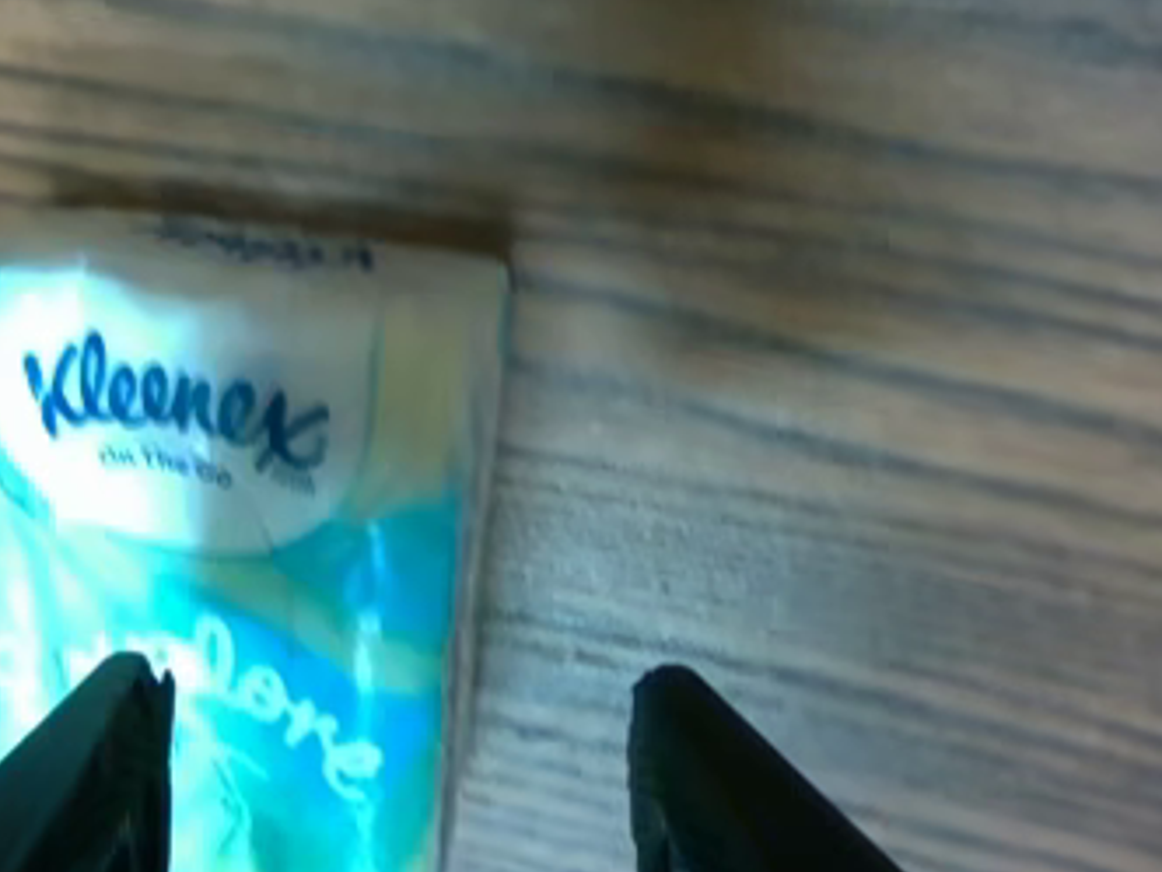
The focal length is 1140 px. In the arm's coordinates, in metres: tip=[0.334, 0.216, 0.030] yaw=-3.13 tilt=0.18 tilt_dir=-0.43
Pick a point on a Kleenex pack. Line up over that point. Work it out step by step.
Kleenex pack: at (211, 383)
Spot straight below the gripper: (450, 631)
Gap right in the image: about -0.021 m
Gap up in the image: about 0.024 m
Image right, in the arm's axes = (cos(yaw), sin(yaw)) = (cos(-3.13), sin(-3.13)) = (-1.000, -0.012)
Image up, in the arm's axes = (-sin(yaw), cos(yaw)) = (0.012, -1.000)
Move = gap right * image right + gap up * image up = -0.021 * (-1.000, -0.012) + 0.024 * (0.012, -1.000) = (0.021, -0.024) m
Goal = tip + move = (0.334, 0.216) + (0.021, -0.024) = (0.355, 0.192) m
Distance to move = sqrt(0.021^2 + (-0.024)^2) = 0.032 m
Lined up before the move (within 0.02 m)? 0.032 >= 0.02, so no
